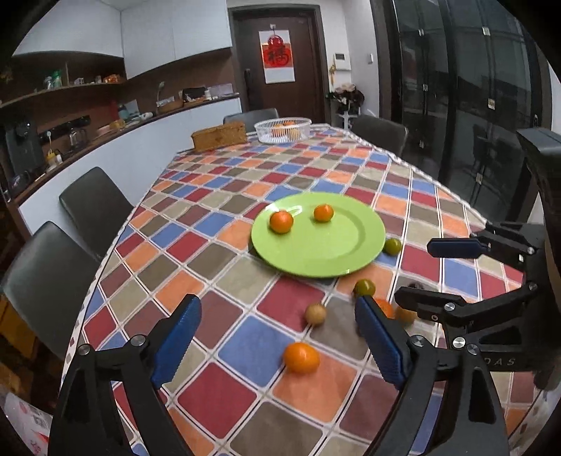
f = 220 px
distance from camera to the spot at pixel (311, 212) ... 40 cm
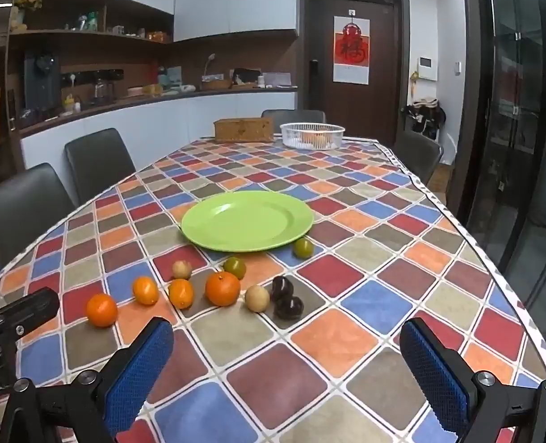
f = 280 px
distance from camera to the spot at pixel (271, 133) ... 114 cm
